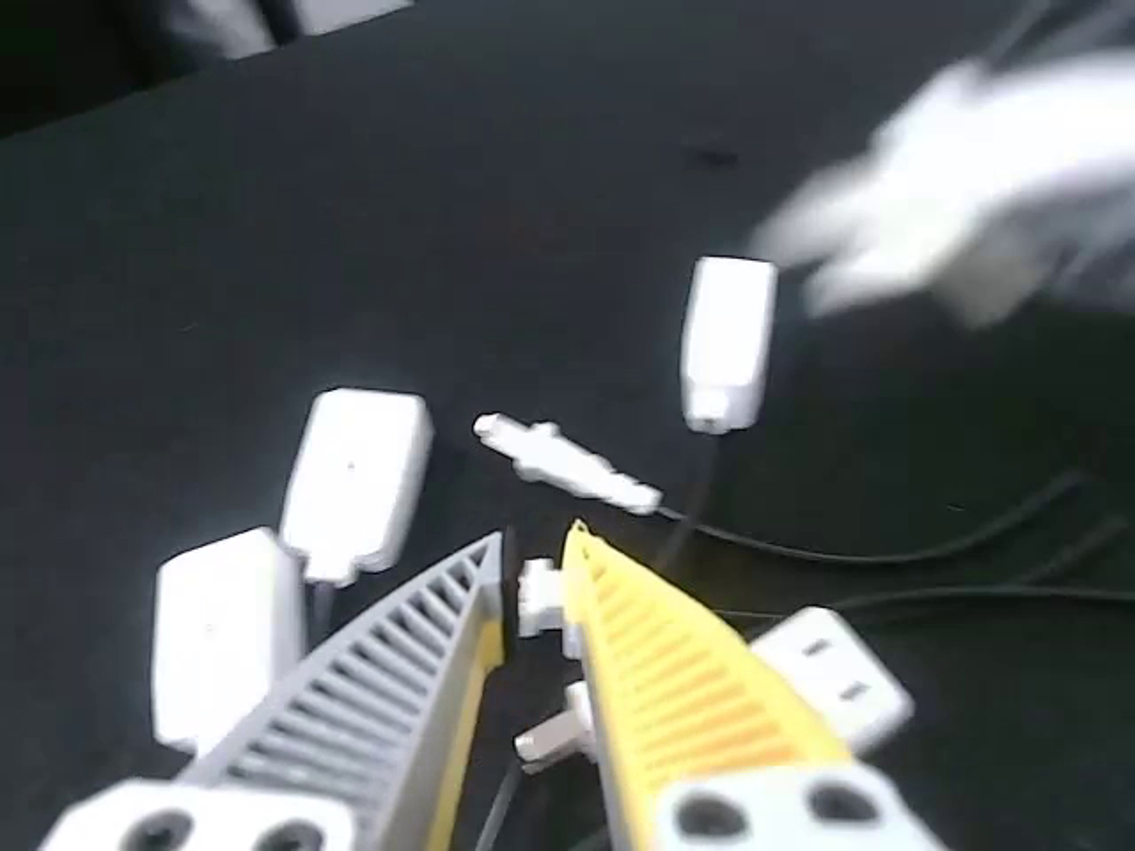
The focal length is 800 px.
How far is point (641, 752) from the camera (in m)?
0.085
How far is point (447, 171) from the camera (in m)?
0.350
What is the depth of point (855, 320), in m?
0.291
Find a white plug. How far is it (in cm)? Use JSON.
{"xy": [727, 332], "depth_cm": 24.9}
